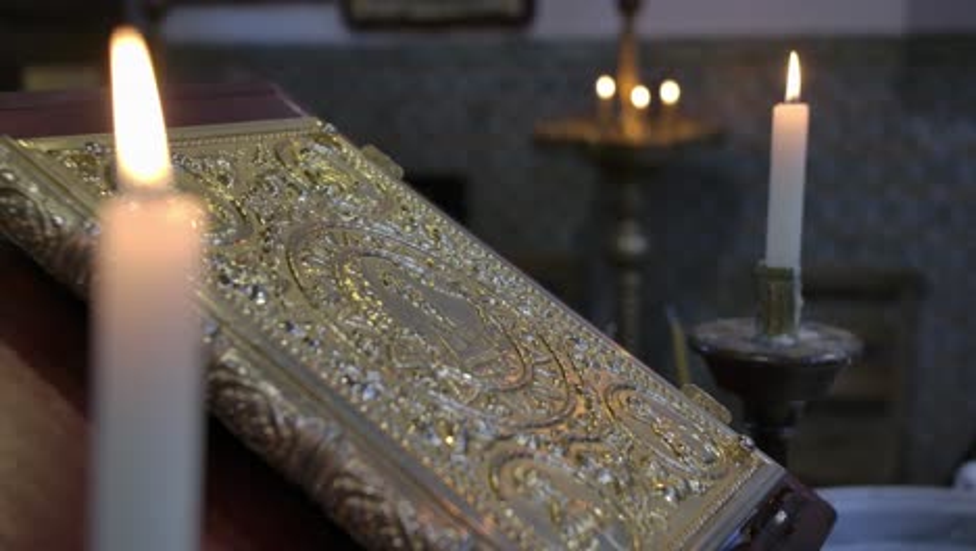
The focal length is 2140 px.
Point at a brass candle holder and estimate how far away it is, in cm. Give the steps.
Position in the image: (774, 360)
Endpoints: (774, 268), (774, 458)
Size in pixels = 458 - 268 = 190 px
Physical size ≈ 12.2 cm
Distance from the camera = focal length * physical size / size in pixels = 2140 * 12.2 / 190 = 137.4 cm
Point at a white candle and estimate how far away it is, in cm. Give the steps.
Position in the image: (787, 176)
Endpoints: (783, 266), (795, 53)
Size in pixels = sqrt((795 - 783)^2 + (266 - 53)^2) = 213 px
Physical size ≈ 14.4 cm
Distance from the camera = focal length * physical size / size in pixels = 2140 * 14.4 / 213 = 144.7 cm
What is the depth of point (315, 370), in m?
1.08
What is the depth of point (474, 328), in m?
1.21
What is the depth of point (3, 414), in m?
1.07
